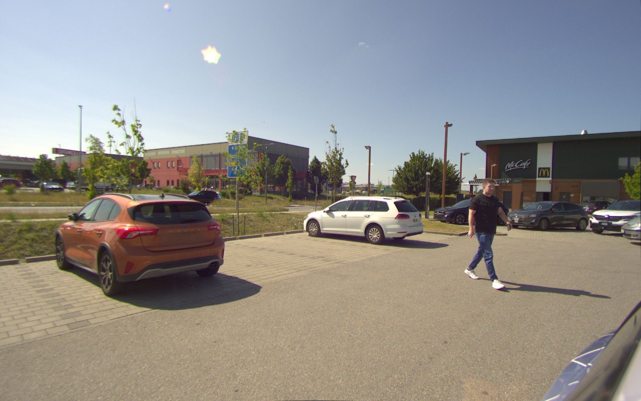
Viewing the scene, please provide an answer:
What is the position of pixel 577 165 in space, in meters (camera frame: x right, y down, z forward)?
(33.24, -3.75, 42.12)

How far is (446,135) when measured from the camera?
2094cm

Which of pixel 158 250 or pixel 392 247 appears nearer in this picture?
pixel 158 250

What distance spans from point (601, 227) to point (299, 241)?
1463 centimetres

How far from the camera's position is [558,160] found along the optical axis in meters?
43.2

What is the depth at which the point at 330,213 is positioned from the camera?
11.8m

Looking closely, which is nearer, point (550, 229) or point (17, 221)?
point (17, 221)

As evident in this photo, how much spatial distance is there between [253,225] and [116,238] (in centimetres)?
1587

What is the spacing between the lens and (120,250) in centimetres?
469

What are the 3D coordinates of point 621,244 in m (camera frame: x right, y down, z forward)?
(10.66, 1.59, 11.57)

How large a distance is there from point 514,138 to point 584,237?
119ft

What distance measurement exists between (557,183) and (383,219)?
4422 centimetres

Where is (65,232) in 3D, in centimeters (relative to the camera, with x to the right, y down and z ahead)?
(-489, 68, 646)

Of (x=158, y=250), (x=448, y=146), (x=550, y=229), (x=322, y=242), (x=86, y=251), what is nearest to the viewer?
(x=158, y=250)

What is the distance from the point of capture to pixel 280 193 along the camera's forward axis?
69.8 m

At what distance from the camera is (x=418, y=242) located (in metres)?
11.0

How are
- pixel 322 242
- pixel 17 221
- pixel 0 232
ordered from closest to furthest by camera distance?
pixel 322 242 < pixel 0 232 < pixel 17 221

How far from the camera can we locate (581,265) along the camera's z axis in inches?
284

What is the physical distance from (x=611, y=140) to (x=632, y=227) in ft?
126

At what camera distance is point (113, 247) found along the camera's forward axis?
187 inches

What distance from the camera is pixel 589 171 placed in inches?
1632

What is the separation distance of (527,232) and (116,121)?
1779cm

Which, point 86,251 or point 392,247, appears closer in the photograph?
point 86,251
